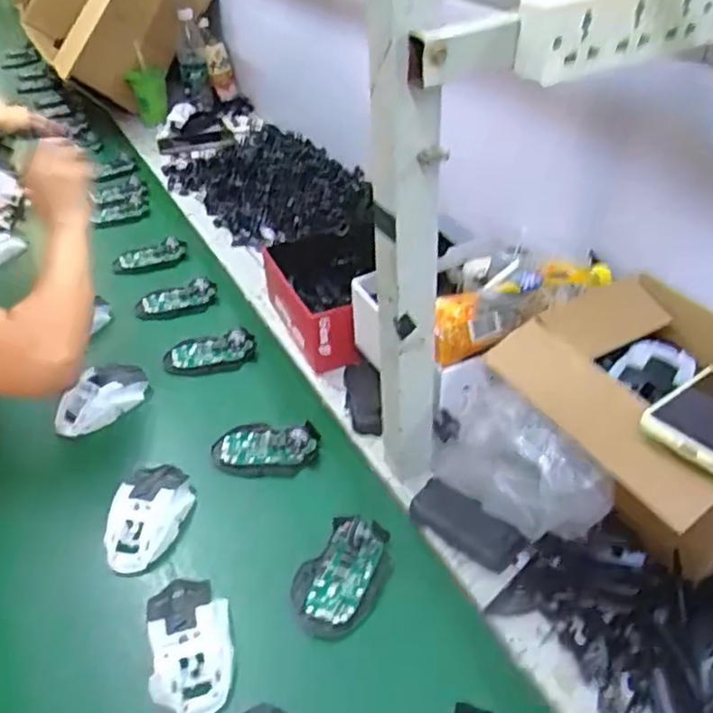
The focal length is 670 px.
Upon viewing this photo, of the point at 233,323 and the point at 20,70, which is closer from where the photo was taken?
the point at 233,323

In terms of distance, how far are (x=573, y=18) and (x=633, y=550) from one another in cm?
42.2

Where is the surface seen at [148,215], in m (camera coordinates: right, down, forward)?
(-0.367, -0.248, 1.170)

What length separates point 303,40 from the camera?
124.4 cm

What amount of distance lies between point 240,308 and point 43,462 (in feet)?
1.066

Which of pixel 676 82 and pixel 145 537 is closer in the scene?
pixel 676 82

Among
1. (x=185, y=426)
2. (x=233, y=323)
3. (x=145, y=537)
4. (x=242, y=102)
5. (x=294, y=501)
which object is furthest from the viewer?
(x=242, y=102)

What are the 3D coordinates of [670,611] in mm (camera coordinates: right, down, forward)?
(249, 202, 535)

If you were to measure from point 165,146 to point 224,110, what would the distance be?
0.549 feet

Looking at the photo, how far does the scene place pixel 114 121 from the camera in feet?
4.901

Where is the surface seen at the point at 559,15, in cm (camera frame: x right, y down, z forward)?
(12.3, -20.6, 40.1)

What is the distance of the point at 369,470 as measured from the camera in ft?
2.337

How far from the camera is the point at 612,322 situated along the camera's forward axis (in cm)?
62.3

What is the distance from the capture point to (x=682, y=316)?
24.43 inches

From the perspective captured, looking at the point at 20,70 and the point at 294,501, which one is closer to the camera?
the point at 294,501

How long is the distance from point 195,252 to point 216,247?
4.6cm

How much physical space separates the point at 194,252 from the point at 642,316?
69.4 centimetres

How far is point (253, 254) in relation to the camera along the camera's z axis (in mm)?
1059

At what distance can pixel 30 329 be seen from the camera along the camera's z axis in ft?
2.180

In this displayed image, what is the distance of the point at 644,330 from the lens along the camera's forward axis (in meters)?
0.621

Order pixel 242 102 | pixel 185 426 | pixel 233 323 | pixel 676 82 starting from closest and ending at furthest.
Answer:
pixel 676 82 → pixel 185 426 → pixel 233 323 → pixel 242 102

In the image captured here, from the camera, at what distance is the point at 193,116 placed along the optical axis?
1422 millimetres

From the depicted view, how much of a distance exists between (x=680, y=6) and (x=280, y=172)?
0.826m
